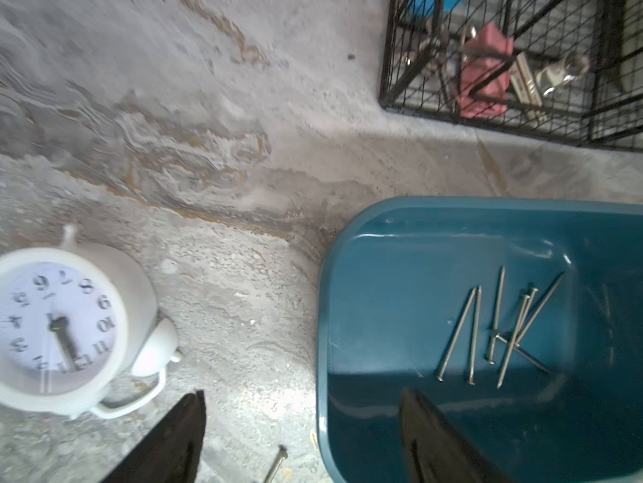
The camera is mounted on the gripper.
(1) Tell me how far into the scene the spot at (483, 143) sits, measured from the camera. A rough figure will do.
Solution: 23 cm
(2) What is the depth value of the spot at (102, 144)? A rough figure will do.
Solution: 17 cm
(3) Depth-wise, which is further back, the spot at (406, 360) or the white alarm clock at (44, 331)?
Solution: the spot at (406, 360)
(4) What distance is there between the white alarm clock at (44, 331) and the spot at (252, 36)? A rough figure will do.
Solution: 22 cm
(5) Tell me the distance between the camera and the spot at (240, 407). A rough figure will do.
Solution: 20 cm
